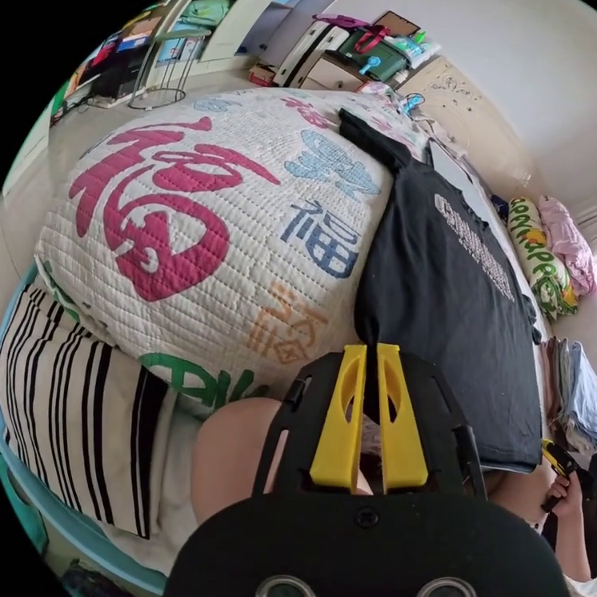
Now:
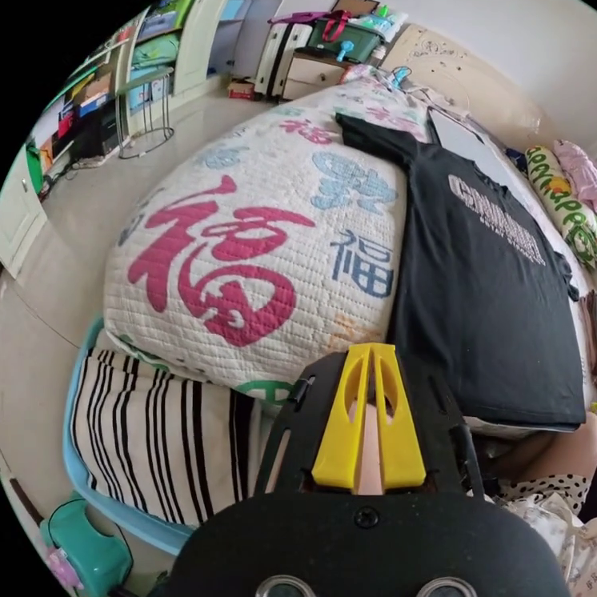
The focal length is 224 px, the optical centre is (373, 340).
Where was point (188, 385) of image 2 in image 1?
[98, 347]
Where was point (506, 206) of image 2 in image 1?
[484, 239]
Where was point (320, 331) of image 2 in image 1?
[248, 300]
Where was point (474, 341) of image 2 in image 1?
[439, 357]
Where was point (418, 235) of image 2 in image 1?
[393, 232]
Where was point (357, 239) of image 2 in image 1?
[324, 212]
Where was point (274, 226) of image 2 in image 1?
[232, 168]
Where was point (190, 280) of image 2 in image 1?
[118, 202]
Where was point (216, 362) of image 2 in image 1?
[119, 316]
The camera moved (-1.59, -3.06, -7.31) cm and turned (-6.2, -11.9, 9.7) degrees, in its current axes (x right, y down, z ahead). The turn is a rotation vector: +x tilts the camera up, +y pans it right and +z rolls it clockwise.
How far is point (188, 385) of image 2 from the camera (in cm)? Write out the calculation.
In image 1: (98, 347)
Lens distortion: too large to triangulate
Estimated depth ≈ 32.8 cm
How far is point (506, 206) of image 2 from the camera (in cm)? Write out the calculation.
In image 1: (484, 239)
Lens distortion: too large to triangulate
Estimated depth ≈ 66.9 cm
